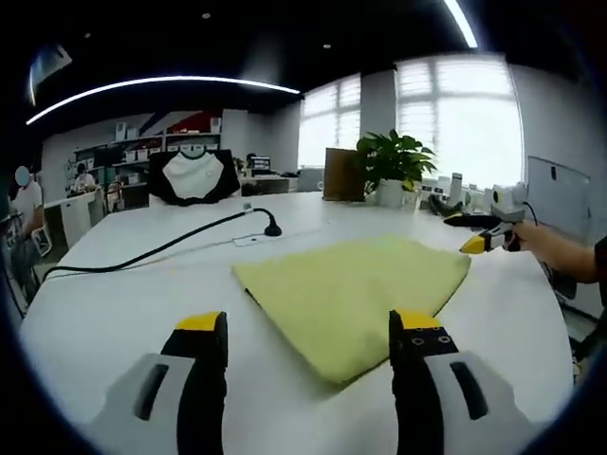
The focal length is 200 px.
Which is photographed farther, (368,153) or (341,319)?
(368,153)

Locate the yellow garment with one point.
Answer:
(357, 284)

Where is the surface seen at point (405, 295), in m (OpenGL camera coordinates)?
(0.118, -0.087, -0.217)

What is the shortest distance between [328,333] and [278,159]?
511.9cm

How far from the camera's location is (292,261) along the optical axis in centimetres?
30.3

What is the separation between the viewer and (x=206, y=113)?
4.00m

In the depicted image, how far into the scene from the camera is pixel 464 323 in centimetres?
15.4

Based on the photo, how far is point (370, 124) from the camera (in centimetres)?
263.8

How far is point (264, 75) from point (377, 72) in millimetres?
2215

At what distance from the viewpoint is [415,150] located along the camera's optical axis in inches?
31.17

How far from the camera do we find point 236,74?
2.88m

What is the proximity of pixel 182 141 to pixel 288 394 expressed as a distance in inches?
202.59

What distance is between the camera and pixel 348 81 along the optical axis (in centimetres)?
282.0

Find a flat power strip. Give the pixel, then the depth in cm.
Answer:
(248, 242), 37.2 cm

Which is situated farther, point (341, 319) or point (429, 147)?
point (429, 147)

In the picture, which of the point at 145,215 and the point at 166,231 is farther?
the point at 145,215

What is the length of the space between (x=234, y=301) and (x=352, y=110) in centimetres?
346.7

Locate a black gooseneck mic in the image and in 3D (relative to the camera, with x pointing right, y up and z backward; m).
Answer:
(271,228), at (-0.082, -0.008, -0.415)

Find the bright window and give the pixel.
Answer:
[465, 118]

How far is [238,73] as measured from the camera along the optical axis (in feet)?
9.37

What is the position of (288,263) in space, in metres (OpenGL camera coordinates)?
(-0.033, -0.058, -0.297)
